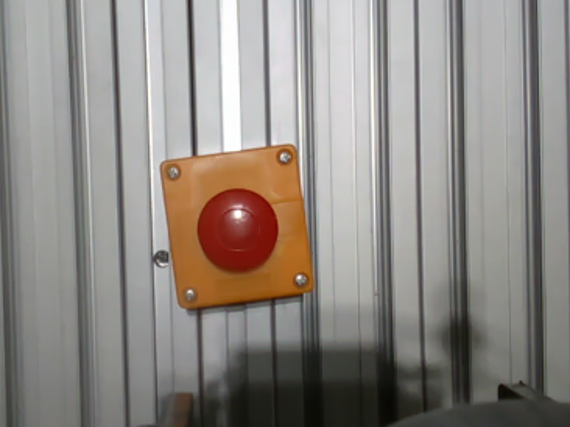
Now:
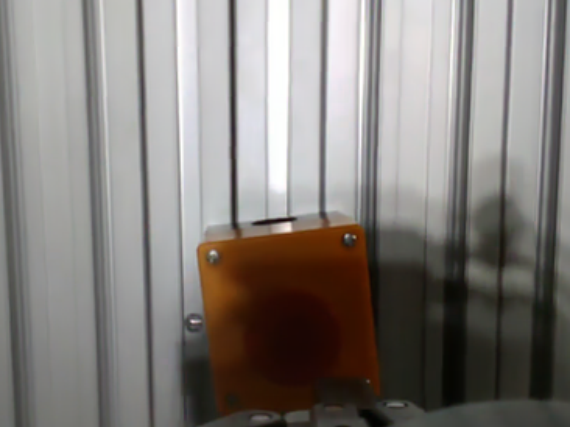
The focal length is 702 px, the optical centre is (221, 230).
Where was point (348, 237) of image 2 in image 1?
[283, 156]
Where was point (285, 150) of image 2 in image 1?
[236, 102]
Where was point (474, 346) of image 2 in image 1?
[399, 269]
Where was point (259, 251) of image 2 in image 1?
[211, 166]
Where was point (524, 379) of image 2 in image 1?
[443, 297]
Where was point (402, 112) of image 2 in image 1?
[332, 71]
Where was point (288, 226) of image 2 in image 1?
[237, 154]
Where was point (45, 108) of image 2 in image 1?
[35, 68]
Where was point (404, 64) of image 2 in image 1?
[332, 32]
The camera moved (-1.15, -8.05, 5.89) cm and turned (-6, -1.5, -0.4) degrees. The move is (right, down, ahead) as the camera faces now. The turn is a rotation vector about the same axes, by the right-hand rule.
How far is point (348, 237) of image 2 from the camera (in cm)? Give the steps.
In image 1: (283, 156)
Lens distortion: small
Without the rotation = (283, 156) rotated by (6, 1.5, 0.4) degrees = (304, 81)
Disparity in y = 81 - 237 = -156 px
Pixels from centre = 81 - 230 = -149 px
Depth = (focal length × move down - pixels from centre × move ahead) / disparity = (702 × (-8.05) - (-149) × 5.89) / (-156) = (-5651.1 - (-877.61)) / (-156) = -4773.49 / (-156) = 30.6 cm
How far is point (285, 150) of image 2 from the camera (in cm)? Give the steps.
In image 1: (236, 102)
Lens distortion: small
Without the rotation = (236, 102) rotated by (6, 1.5, 0.4) degrees = (256, 24)
Disparity in y = 24 - 150 = -126 px
Pixels from centre = 24 - 230 = -206 px
Depth = (focal length × move down - pixels from centre × move ahead) / disparity = (702 × (-8.05) - (-206) × 5.89) / (-126) = (-5651.1 - (-1213.34)) / (-126) = -4437.76 / (-126) = 35.2 cm
